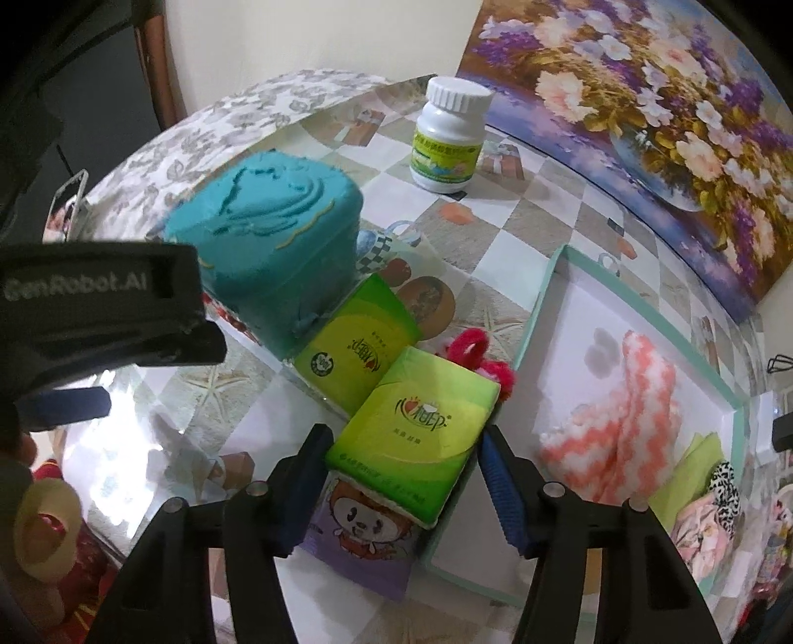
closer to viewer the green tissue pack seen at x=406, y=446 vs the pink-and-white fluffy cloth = the green tissue pack
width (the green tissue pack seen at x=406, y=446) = 1.7 in
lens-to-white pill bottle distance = 7.2 in
